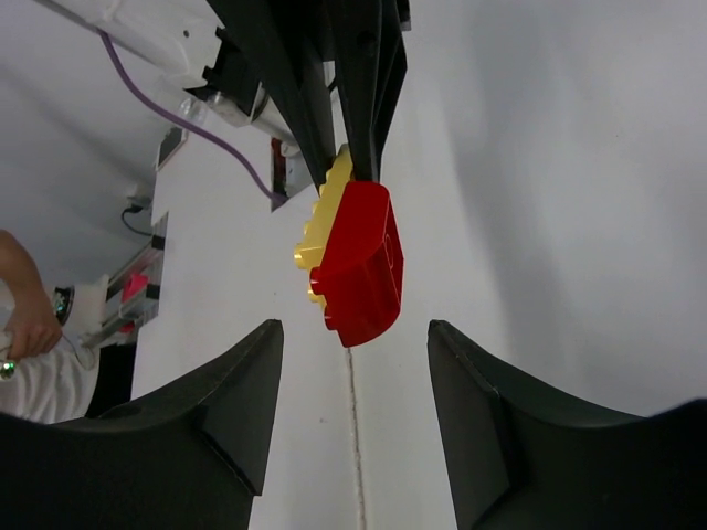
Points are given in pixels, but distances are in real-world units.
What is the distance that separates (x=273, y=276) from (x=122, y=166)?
2.937 ft

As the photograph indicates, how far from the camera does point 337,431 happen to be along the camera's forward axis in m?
0.422

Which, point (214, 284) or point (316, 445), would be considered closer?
point (316, 445)

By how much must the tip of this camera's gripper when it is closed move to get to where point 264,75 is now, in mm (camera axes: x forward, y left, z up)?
(26, 36, 100)

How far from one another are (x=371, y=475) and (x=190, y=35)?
1.502ft

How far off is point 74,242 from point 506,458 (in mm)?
1678

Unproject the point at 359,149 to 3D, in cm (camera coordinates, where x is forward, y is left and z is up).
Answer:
(19.4, 0.1, 5.4)

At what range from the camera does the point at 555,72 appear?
345mm

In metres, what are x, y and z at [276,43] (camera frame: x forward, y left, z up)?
(0.165, 0.032, 0.087)

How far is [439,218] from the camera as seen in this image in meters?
0.395

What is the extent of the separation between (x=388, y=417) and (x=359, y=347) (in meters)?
0.076

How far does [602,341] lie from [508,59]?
0.840 ft

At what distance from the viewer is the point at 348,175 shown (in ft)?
0.616

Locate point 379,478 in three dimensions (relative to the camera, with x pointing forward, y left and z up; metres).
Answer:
(0.376, -0.016, -0.181)

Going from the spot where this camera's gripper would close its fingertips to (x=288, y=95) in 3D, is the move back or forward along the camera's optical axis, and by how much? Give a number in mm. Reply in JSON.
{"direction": "forward", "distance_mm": 31}

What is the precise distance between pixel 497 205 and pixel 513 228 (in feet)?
0.084

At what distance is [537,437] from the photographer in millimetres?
61

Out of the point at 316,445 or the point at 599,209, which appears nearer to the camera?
the point at 599,209

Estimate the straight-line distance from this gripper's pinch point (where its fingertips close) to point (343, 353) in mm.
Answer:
300

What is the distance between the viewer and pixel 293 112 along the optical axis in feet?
0.608

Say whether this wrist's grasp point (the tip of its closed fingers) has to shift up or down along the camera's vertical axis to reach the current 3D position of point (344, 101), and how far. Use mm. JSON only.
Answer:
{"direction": "up", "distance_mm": 92}

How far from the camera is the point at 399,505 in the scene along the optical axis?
0.355 m

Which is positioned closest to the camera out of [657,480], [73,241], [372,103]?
[657,480]

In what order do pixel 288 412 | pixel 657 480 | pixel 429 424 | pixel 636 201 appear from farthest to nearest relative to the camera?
1. pixel 288 412
2. pixel 429 424
3. pixel 636 201
4. pixel 657 480

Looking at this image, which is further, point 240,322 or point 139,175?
point 139,175

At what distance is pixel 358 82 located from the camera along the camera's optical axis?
0.572 feet

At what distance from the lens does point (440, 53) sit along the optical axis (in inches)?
17.47
